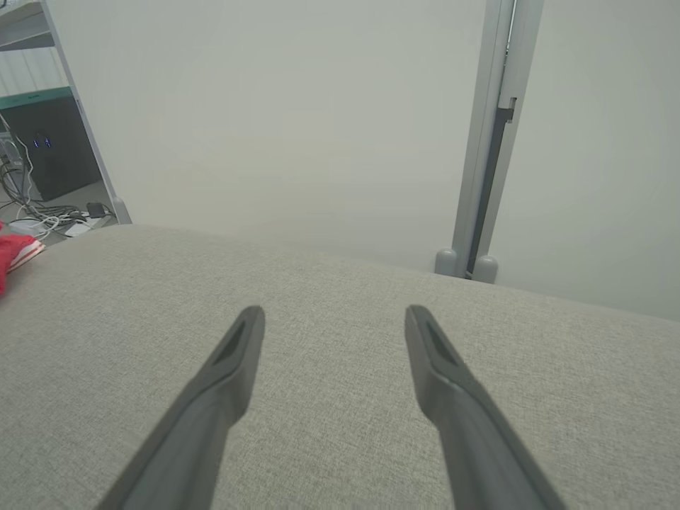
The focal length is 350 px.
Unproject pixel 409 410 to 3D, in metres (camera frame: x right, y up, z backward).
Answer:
(0.043, -0.097, -0.213)

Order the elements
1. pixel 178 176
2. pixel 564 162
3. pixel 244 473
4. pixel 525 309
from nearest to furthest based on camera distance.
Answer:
pixel 244 473
pixel 525 309
pixel 564 162
pixel 178 176

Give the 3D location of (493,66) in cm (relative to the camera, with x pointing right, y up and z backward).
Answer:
(22.1, 27.1, -53.0)

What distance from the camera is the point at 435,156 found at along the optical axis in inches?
24.27

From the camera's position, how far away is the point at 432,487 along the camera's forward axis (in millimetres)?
172

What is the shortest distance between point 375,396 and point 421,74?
0.521 m

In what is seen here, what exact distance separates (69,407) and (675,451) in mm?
378

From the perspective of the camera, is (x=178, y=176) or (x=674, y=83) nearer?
(x=674, y=83)

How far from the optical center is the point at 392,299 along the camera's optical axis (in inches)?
13.06

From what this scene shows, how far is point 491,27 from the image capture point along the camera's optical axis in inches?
20.04

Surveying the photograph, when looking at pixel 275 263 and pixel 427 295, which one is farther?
pixel 275 263

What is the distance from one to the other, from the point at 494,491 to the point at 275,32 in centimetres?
73.4

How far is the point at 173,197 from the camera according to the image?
0.944m

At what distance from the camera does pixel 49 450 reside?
19.6 cm

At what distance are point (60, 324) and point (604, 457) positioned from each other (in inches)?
16.72

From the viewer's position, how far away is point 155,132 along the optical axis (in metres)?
0.862

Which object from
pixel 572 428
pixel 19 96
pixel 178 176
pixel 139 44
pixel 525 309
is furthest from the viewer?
pixel 19 96

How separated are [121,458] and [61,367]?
116 mm

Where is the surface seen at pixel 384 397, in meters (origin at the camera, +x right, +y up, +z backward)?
(0.029, -0.093, -0.222)

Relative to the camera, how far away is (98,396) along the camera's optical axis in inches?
9.04

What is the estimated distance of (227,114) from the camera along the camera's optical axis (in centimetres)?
75.3

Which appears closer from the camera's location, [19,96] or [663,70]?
[663,70]

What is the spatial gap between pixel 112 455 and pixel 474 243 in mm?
635
